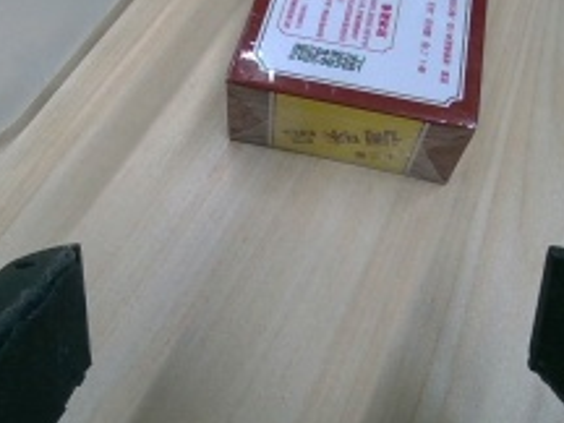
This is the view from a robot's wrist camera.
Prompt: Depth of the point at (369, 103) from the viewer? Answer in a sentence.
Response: The photo places the point at (369, 103) at a depth of 13.2 cm.

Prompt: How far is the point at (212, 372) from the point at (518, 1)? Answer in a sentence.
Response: The Euclidean distance from the point at (212, 372) to the point at (518, 1) measures 15.3 cm.

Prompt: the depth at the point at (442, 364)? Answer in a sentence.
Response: The camera sees the point at (442, 364) at a depth of 12.7 cm.

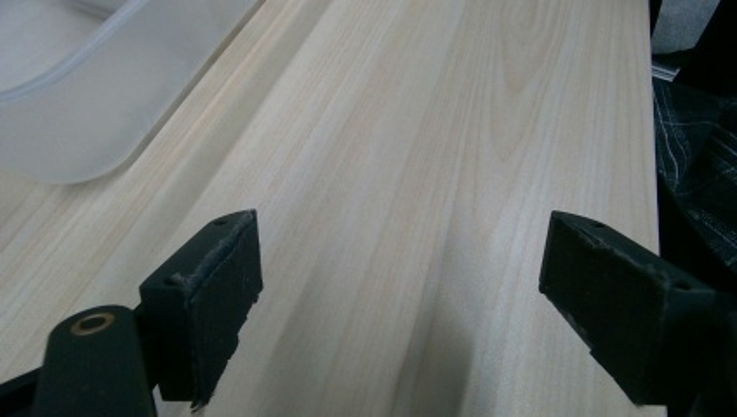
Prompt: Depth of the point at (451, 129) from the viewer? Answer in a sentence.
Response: The photo places the point at (451, 129) at a depth of 16.9 cm.

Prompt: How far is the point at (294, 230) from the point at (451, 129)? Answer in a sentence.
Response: The Euclidean distance from the point at (294, 230) to the point at (451, 129) measures 8.3 cm.

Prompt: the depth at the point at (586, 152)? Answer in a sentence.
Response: The camera sees the point at (586, 152) at a depth of 17.1 cm.

